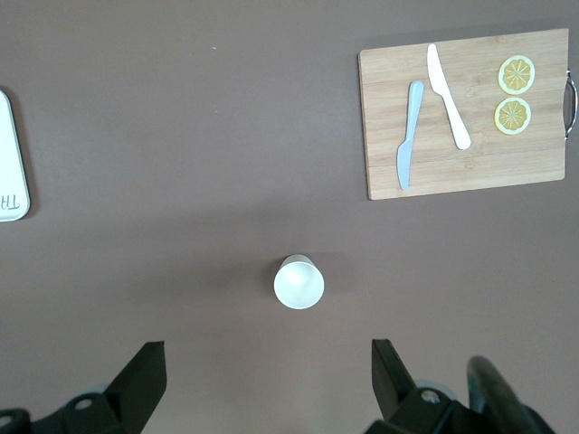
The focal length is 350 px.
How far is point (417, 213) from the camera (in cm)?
60.6
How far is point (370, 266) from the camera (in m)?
0.62
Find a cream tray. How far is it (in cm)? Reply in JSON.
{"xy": [10, 163], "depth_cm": 57.1}
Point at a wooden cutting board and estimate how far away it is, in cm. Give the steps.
Position in the image: (471, 153)
Edges: (460, 40), (476, 189)
Size in pixels = sqrt((476 - 460)**2 + (189 - 40)**2) = 150 px
Real size ~ 24.2 cm
Distance = focal length * real size / size in pixels = 350 * 24.2 / 150 = 56.5 cm
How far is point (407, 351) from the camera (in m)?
0.65
